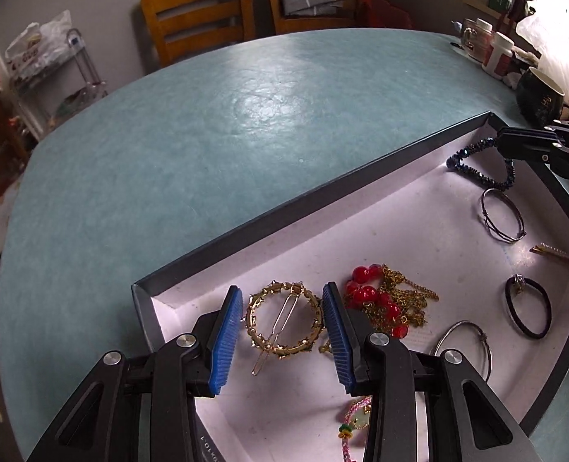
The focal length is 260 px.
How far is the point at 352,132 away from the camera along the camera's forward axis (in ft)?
0.64

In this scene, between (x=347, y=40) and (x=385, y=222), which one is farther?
(x=347, y=40)

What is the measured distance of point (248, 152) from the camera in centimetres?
18.9

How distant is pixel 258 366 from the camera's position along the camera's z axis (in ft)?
0.37

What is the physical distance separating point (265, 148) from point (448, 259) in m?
0.15

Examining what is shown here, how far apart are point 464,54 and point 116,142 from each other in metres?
0.63

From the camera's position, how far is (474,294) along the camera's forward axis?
0.394 ft

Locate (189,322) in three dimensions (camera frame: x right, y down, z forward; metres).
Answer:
(-0.050, 0.048, 0.122)

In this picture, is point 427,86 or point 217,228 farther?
point 427,86

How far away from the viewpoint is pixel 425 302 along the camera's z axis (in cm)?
12.1

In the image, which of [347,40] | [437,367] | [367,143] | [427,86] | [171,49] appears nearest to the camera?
[437,367]

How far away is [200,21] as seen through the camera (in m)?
0.69

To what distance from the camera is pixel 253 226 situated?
110mm

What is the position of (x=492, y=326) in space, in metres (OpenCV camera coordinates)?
(0.126, 0.058, 0.108)

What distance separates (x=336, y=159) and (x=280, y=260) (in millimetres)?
90

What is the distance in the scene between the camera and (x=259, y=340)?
0.373ft

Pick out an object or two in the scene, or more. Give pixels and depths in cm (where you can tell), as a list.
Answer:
- shallow tray [284,221]: 11.9 cm
- teal worktop [201,130]: 20.8 cm
- blue bead bracelet [478,167]
- gold ring clip [284,320]
- dark mug [538,97]

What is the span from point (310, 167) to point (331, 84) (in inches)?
5.17
